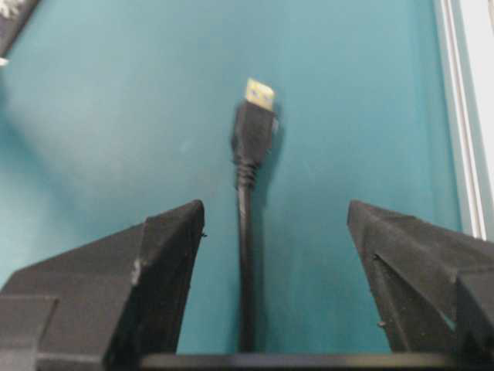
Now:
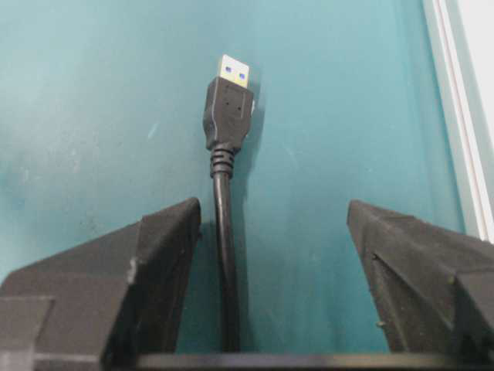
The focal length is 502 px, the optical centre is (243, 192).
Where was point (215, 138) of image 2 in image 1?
moved
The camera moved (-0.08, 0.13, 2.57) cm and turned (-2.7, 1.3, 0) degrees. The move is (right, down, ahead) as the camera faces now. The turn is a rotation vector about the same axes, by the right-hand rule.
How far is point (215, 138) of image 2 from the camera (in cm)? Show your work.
In image 1: it moved, so can't triangulate
Depth by eye ≈ 15.1 cm
